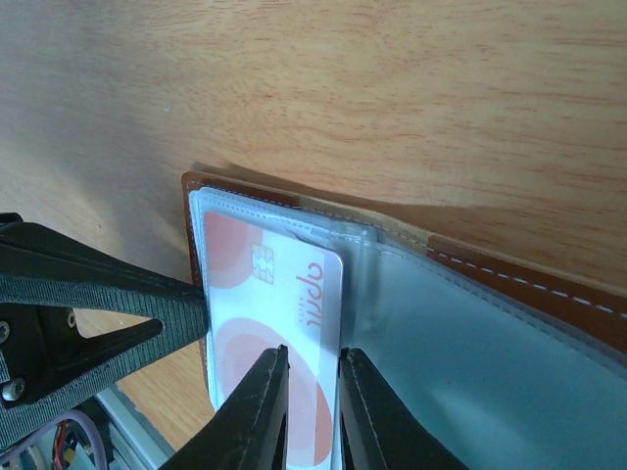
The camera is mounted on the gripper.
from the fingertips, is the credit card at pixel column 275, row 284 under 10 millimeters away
No.
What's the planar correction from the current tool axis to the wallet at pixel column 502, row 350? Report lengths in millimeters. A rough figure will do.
Right 36 millimeters and up 20 millimeters.
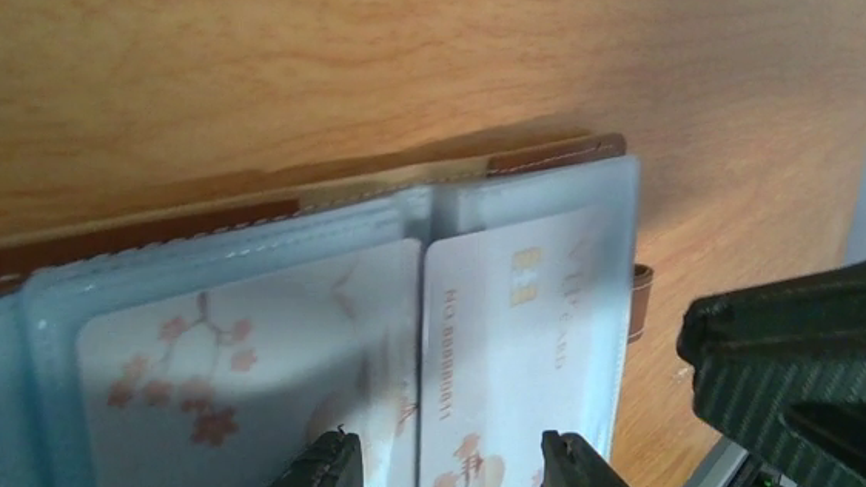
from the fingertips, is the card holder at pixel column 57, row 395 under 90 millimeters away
Yes.
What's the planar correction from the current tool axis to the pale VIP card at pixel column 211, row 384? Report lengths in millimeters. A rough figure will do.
Left 31 millimeters and up 23 millimeters.
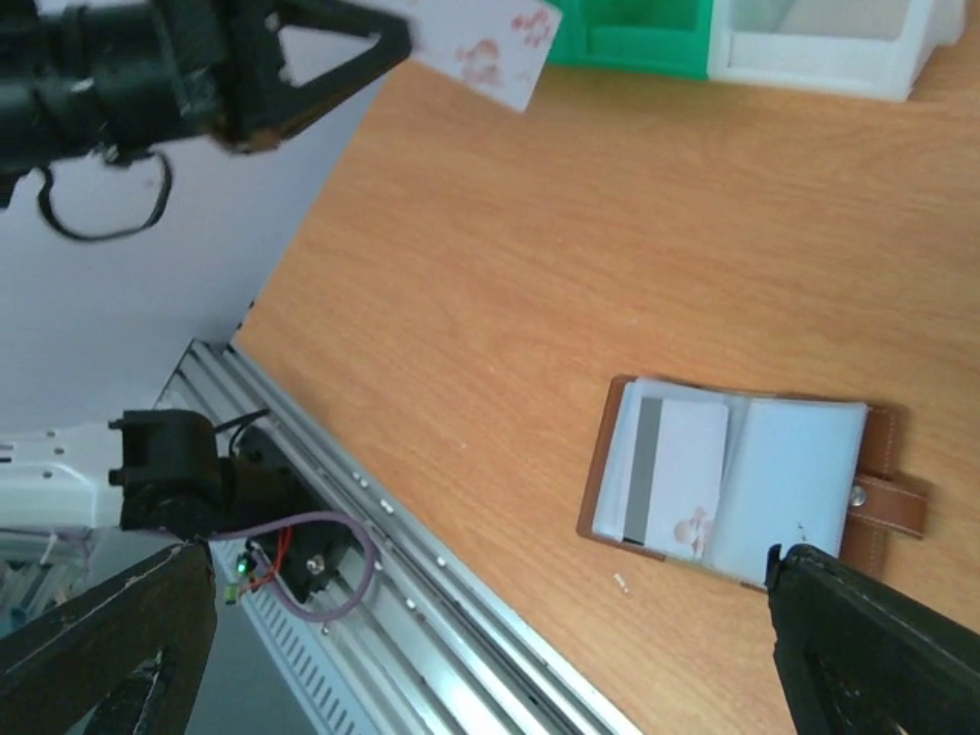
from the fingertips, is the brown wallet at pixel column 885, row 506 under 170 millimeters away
No.
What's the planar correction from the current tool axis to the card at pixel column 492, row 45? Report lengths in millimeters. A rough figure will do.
Right 0 millimeters and up 85 millimeters.
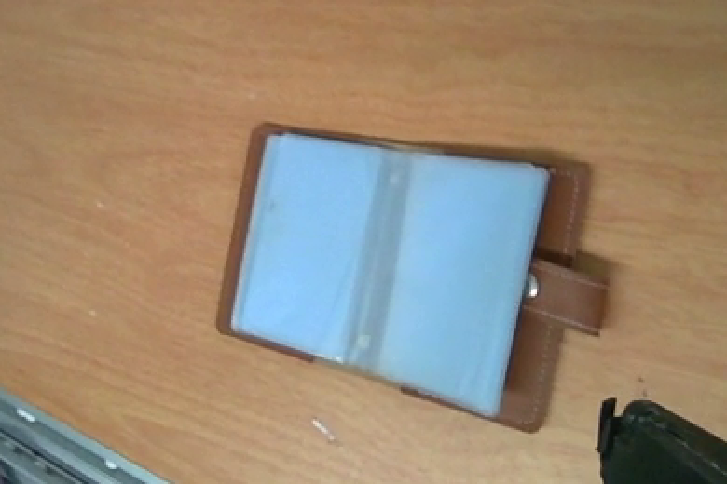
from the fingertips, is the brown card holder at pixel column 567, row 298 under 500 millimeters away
Yes.
